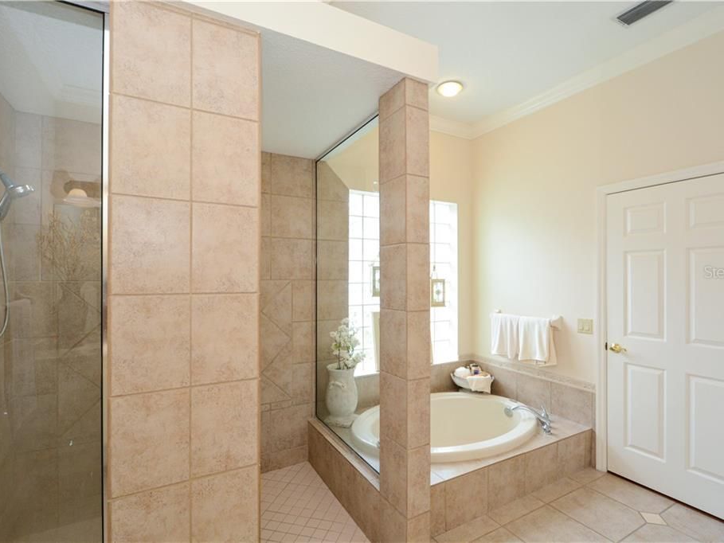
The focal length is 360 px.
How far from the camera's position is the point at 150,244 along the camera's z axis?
3.67 feet

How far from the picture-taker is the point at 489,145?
10.7 feet

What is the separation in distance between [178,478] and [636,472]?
270cm

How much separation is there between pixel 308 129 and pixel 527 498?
2602 mm

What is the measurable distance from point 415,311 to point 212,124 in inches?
40.9

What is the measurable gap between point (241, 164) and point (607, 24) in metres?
2.22

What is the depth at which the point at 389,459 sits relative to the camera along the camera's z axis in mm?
1639

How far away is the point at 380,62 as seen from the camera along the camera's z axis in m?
1.45

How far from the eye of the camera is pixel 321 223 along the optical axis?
267 centimetres

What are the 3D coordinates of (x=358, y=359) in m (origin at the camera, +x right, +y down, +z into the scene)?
(-0.02, 0.57, 2.34)

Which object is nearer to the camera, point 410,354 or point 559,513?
point 410,354

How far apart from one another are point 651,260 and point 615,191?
52 centimetres

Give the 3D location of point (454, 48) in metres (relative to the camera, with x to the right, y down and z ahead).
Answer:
(0.58, -1.39, 2.23)

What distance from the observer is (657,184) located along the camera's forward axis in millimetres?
2202

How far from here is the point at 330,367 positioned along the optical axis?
8.35 feet

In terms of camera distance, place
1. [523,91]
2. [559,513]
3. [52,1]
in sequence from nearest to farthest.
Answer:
[52,1] < [559,513] < [523,91]

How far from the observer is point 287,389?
8.69 feet

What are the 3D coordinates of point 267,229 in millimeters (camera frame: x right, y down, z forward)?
(-687, -303, 2612)

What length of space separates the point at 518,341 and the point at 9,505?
116 inches

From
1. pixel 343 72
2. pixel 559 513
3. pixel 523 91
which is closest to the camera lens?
pixel 343 72

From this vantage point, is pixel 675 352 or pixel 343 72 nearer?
pixel 343 72

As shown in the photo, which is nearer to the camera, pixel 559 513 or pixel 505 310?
pixel 559 513

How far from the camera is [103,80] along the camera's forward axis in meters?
1.13
